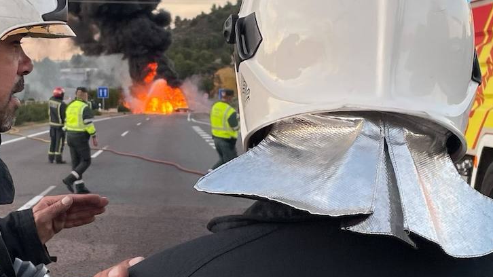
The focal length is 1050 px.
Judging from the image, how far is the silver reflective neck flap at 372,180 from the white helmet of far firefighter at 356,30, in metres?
0.156 m

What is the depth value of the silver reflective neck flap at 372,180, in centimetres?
83.7 cm

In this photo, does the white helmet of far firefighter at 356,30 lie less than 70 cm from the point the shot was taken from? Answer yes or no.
no

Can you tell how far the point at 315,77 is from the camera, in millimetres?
931 mm

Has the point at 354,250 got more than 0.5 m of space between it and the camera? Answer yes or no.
yes

